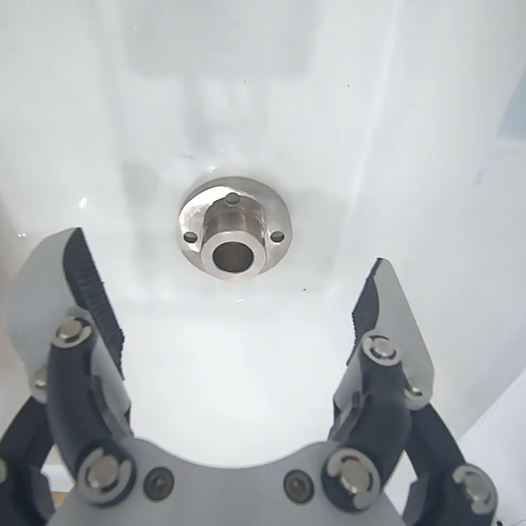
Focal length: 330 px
Question: width of the metal flange in cm? No need to be exact.
Answer: Approx. 5 centimeters.

